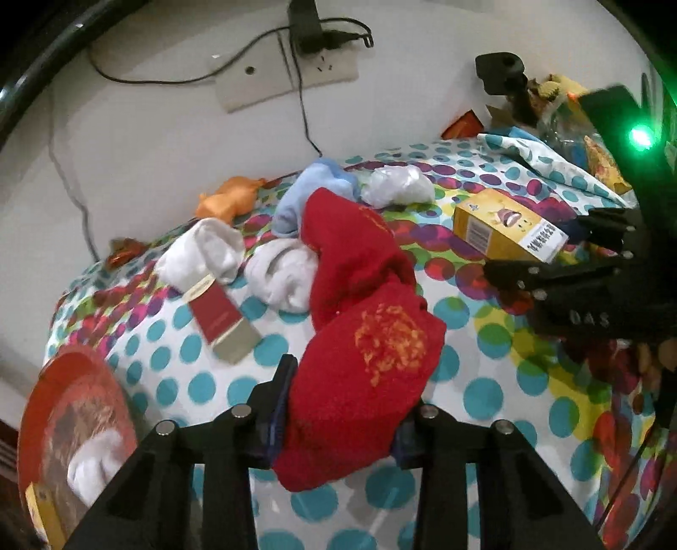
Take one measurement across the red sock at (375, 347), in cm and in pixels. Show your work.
True span ~ 5.0 cm
Edge pixels: (311, 340), (439, 355)
Span in pixels = sqrt((439 - 311)**2 + (355 - 340)**2) = 129 px
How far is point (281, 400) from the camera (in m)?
0.083
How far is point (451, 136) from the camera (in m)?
0.335
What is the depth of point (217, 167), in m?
0.284
